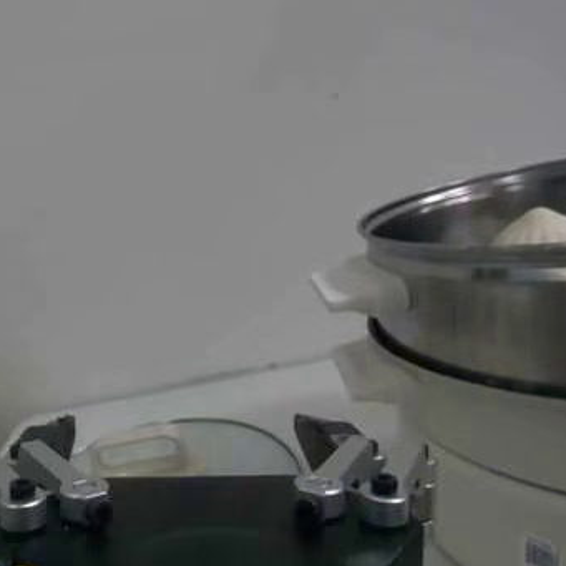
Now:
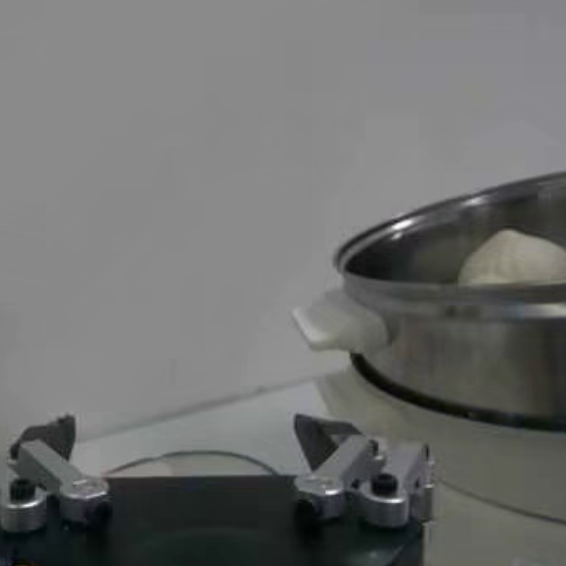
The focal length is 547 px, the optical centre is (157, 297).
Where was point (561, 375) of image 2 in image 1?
out of view
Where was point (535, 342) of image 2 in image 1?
[562, 309]
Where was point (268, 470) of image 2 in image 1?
[277, 444]
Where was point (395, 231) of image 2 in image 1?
[425, 204]
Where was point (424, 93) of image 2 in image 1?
[464, 69]
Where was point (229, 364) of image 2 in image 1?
[244, 336]
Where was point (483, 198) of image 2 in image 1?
[519, 176]
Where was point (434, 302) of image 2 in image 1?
[459, 264]
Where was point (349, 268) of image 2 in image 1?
[374, 232]
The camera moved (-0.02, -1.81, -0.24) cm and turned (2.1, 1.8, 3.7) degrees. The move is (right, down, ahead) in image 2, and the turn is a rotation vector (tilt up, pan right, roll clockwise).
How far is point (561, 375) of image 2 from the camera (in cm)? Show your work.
Match in image 1: out of view, so can't triangulate
Depth ≈ 24.1 cm
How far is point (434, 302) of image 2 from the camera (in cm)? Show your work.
Match in image 1: (459, 264)
Lens distortion: small
Corrected for the turn = (459, 264) rotated by (-2.1, -1.8, -3.7) degrees = (434, 266)
Disparity in y = 266 - 302 = -36 px
Pixels from centre = 266 - 297 = -31 px
Depth = (focal length * move down - pixels from centre * move ahead) / disparity = (547 * (-1.81) - (-31) * (-0.24)) / (-36) = (-990.07 - 7.44) / (-36) = -997.51 / (-36) = 27.7 cm
